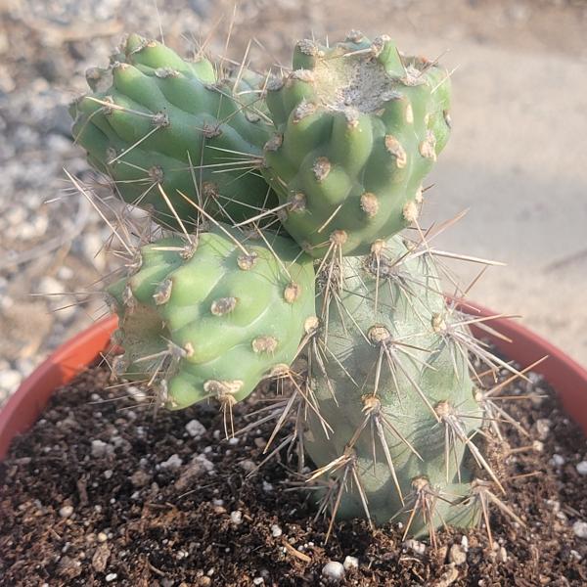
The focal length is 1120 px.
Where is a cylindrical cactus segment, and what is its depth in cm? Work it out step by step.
Position in the image: (392, 395)
Opposite edges: (381, 248), (413, 533)
Size in the image = sqrt((413 - 381)^2 + (533 - 248)^2) = 287 px
Physical size: about 6.2 cm
Depth = focal length * physical size / size in the image = 1120 * 6.2 / 287 = 24.2 cm
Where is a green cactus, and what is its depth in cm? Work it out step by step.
Position in the image: (264, 283)
Opposite edges: (135, 36), (448, 521)
Size in the image = sqrt((448 - 135)^2 + (521 - 36)^2) = 577 px
Physical size: about 11.6 cm
Depth = focal length * physical size / size in the image = 1120 * 11.6 / 577 = 22.5 cm
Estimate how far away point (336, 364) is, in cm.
23.7
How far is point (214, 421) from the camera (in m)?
0.314
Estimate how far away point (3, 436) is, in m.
0.307
